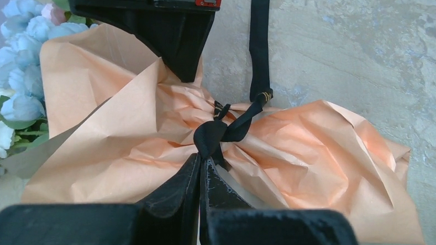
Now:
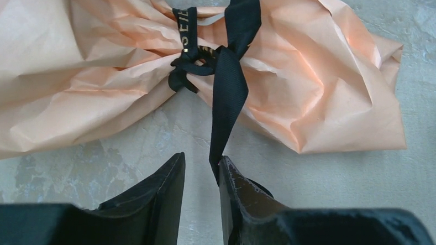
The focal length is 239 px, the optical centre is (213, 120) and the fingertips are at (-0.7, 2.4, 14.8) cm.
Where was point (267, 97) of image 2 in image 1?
[298, 185]
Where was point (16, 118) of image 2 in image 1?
[80, 176]
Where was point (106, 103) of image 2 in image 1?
[157, 172]
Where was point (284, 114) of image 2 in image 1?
[312, 201]
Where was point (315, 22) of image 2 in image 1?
[340, 130]
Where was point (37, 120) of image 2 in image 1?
[94, 180]
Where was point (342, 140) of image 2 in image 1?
[368, 234]
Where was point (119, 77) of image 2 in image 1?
[173, 152]
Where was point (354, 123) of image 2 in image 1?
[376, 221]
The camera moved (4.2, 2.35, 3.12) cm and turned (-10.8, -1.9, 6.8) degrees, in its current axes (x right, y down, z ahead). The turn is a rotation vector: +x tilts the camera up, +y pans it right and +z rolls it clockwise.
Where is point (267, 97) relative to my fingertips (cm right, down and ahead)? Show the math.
Same point in image 1: (298, 185)
Lens distortion: small
Without the rotation = (298, 185) rotated by (10.8, 1.9, -6.8) degrees = (309, 128)
Disparity in x = 309 - 267 = 42 px
Pixels from centre = 309 - 213 = 96 px
Depth = (focal length * move right - pixels from centre * move ahead) / disparity = (239 * 4.2 - 96 * 3.12) / 42 = (1003.8 - 299.52) / 42 = 704.28 / 42 = 16.8 cm
Right of the camera = (x - centre x) * depth / focal length = (267 - 213) * 16.8 / 239 = 3.8 cm
Down from the camera = (y - centre y) * depth / focal length = (97 - 120) * 16.8 / 239 = -1.6 cm
From the fingertips = (right, down, depth) - fingertips = (3.8, -1.6, 16.8) - (-0.7, 2.4, 14.8) = (4.5, -4.0, 2.0) cm
Between the fingers? no
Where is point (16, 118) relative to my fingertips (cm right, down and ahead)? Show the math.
Same point in image 1: (80, 176)
Lens distortion: small
Without the rotation = (80, 176) rotated by (10.8, 1.9, -6.8) degrees = (99, 144)
Disparity in x = 99 - 16 = 83 px
Pixels from centre = 99 - 213 = -114 px
Depth = (focal length * move right - pixels from centre * move ahead) / disparity = (239 * 4.2 - (-114) * 3.12) / 83 = (1003.8 - (-355.68)) / 83 = 1359.48 / 83 = 16.4 cm
Right of the camera ~ -13.7 cm
Down from the camera ~ -0.2 cm
From the fingertips = (right, down, depth) - fingertips = (-13.7, -0.2, 16.4) - (-0.7, 2.4, 14.8) = (-13.0, -2.6, 1.6) cm
Between the fingers? no
